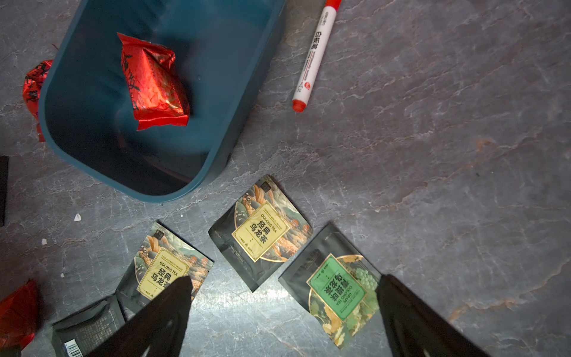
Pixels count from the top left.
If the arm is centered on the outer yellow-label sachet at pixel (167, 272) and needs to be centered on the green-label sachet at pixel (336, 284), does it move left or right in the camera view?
right
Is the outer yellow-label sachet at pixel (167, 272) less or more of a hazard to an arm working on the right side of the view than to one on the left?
less
